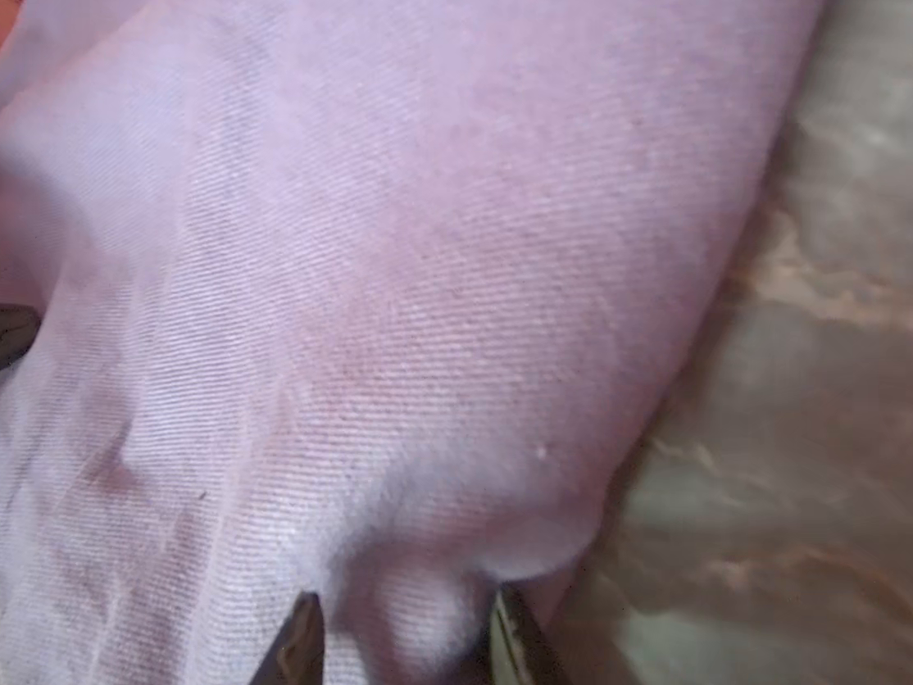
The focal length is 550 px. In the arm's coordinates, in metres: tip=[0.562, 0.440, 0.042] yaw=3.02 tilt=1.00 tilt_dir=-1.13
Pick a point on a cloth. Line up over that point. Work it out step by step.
Cloth: pixel (377, 112)
Where the gripper would land: (401, 632)
Offset right in the image: about 0.004 m
Offset up in the image: about 0.090 m
Image right, in the arm's axes = (cos(yaw), sin(yaw)) = (cos(3.02), sin(3.02)) = (-0.993, 0.121)
Image up, in the arm's axes = (-sin(yaw), cos(yaw)) = (-0.121, -0.993)
Move = offset right * image right + offset up * image up = 0.004 * (-0.993, 0.121) + 0.090 * (-0.121, -0.993) = (-0.015, -0.089) m
Goal = tip + move = (0.562, 0.440) + (-0.015, -0.089) = (0.547, 0.351) m
Distance to move = sqrt((-0.015)^2 + (-0.089)^2) = 0.090 m
Lined up to begin with (within 0.02 m)? 0.090 >= 0.02, so no
